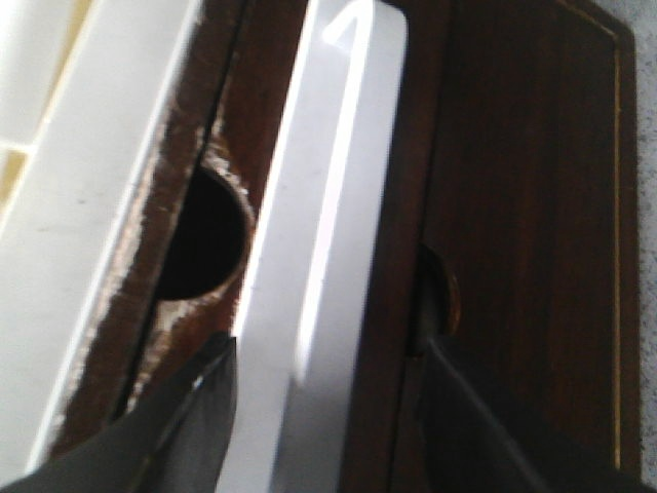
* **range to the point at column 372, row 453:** 15.6 cm.
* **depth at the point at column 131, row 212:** 14.1 cm.
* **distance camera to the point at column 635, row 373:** 21.0 cm.
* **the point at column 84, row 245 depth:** 13.7 cm.
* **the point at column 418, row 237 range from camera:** 17.7 cm.
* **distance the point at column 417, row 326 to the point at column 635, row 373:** 10.6 cm.
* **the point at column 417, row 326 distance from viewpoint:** 17.3 cm.
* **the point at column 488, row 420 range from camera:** 7.9 cm.
